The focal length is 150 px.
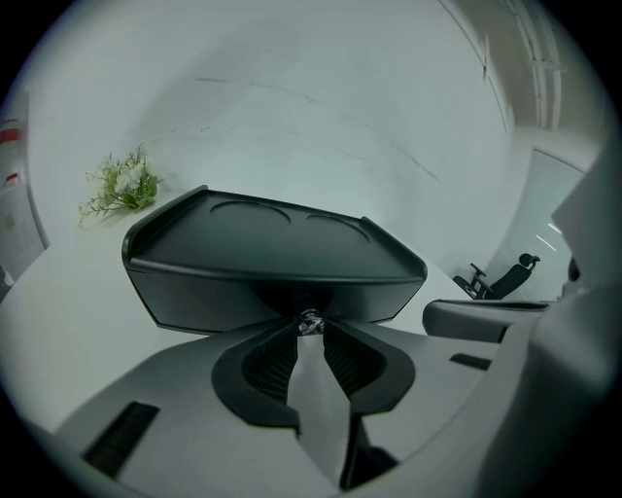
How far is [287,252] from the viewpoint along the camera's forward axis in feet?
0.357

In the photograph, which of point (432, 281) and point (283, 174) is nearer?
point (432, 281)

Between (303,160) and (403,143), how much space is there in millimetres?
358

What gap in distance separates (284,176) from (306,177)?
6.2cm

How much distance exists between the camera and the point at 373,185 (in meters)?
0.449

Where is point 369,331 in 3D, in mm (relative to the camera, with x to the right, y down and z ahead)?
(33, 45, 70)

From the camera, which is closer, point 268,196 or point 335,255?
point 335,255

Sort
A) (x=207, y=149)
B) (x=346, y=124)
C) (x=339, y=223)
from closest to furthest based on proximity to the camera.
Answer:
(x=339, y=223)
(x=207, y=149)
(x=346, y=124)

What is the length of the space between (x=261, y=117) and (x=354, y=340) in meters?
0.435

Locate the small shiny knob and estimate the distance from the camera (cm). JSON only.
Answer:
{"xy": [309, 320], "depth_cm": 9.8}

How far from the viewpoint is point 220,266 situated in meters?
0.083

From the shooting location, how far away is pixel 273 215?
0.144 m

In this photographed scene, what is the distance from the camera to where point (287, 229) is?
132 mm

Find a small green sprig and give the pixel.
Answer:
(120, 185)

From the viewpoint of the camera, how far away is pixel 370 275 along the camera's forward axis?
0.111 meters

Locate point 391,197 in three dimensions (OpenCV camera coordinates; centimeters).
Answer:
(30.7, -19.0, 49.7)

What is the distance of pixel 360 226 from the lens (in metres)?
0.184

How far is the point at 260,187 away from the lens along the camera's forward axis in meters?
0.367

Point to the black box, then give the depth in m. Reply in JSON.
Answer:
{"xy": [262, 243], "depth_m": 0.109}

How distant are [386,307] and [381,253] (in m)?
0.055
